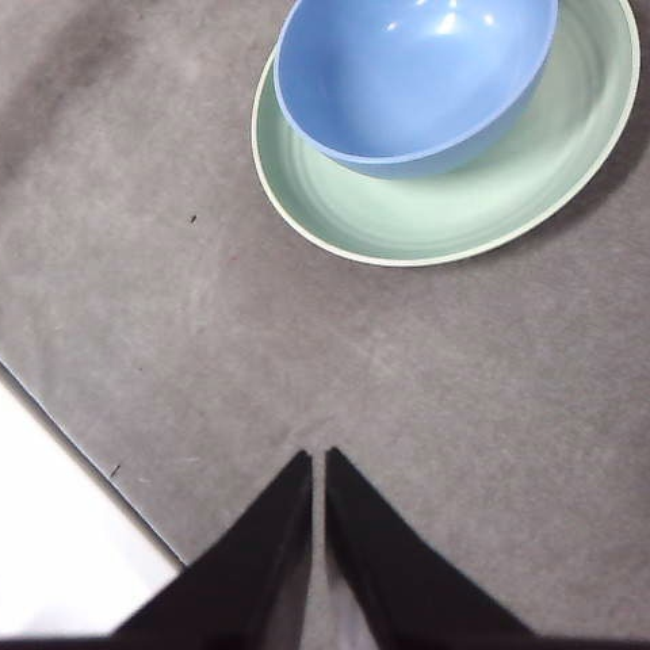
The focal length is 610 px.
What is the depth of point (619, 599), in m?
0.25
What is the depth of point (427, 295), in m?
0.31
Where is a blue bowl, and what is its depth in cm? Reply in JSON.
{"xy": [402, 88], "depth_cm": 34.1}
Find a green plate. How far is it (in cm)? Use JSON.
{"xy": [447, 217], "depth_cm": 31.5}
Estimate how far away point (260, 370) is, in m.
0.33
